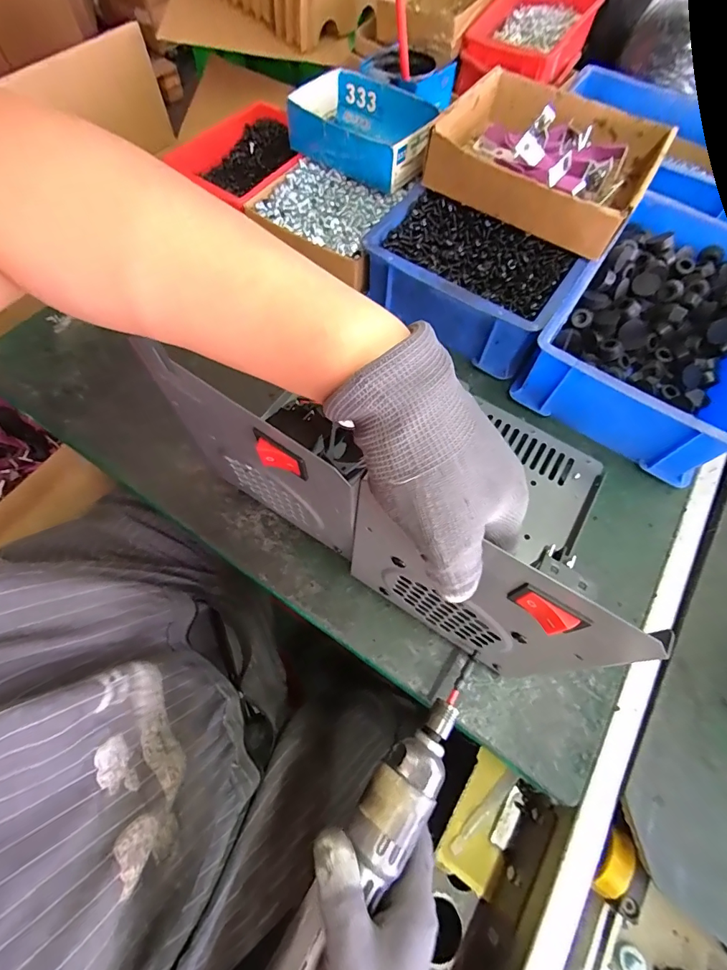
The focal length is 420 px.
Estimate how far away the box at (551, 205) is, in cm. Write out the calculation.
Endpoints: (442, 113), (641, 199)
Physical span ≈ 24.1 cm
Apparent span = √((641 - 442)² + (199 - 113)²) = 217 px
Depth = focal length × physical span / apparent span = 420 × 24.1 / 217 = 46.6 cm
